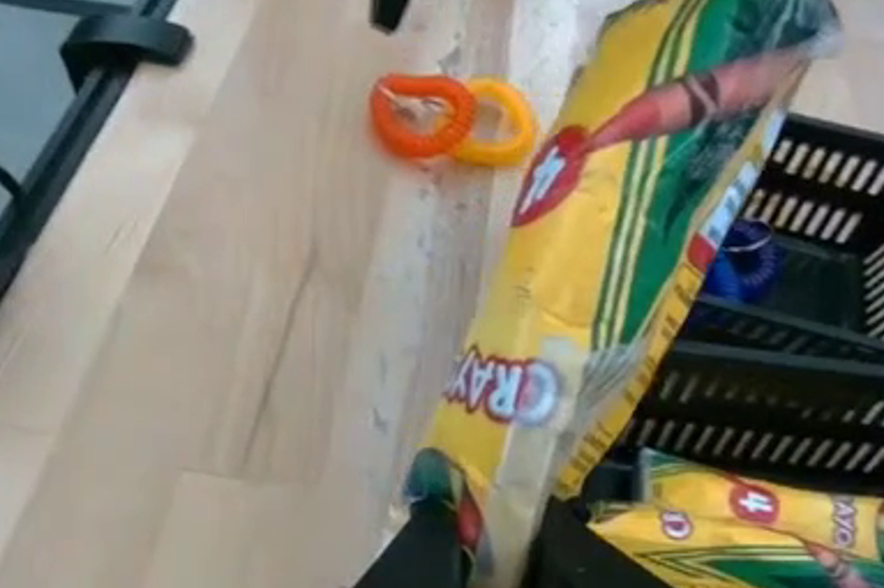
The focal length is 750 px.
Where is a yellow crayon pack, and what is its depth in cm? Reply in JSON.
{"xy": [649, 160], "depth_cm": 9.3}
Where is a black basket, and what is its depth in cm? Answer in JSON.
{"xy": [875, 300], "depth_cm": 30.7}
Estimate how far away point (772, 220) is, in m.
0.330
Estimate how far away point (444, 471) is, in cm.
9.8
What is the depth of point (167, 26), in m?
0.380
